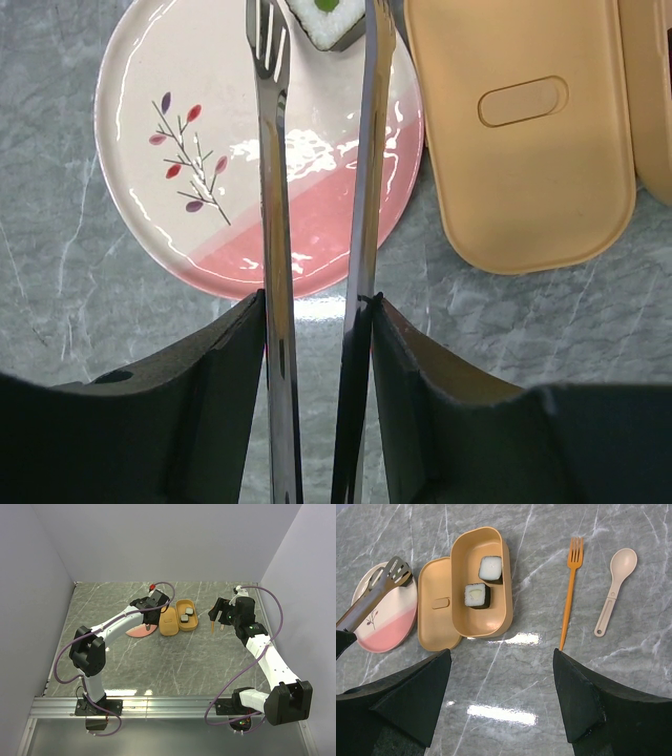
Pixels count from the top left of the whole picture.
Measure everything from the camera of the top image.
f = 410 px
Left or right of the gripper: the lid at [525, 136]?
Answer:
right
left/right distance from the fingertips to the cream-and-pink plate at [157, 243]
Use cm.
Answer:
left by 12 cm
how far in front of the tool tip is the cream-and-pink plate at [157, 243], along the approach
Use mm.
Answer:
101 mm
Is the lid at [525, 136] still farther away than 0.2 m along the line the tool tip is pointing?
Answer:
no
